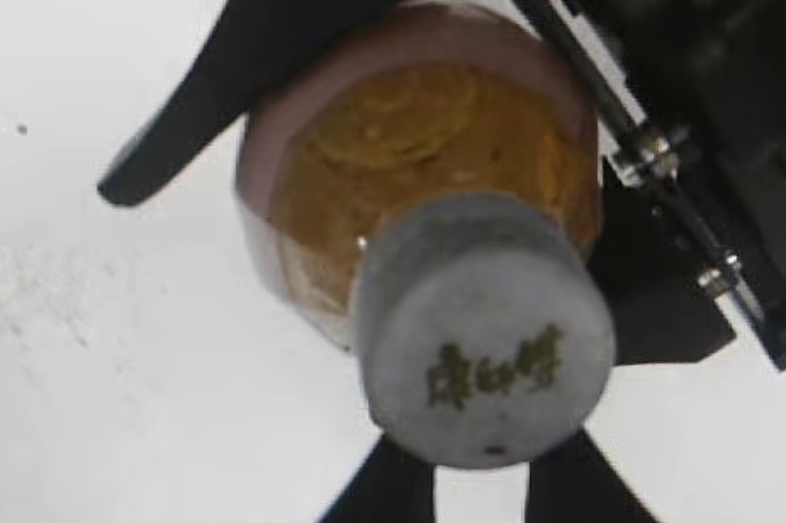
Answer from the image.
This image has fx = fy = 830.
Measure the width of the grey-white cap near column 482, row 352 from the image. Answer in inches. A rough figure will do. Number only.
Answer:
1
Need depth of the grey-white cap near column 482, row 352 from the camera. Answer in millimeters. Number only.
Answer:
89
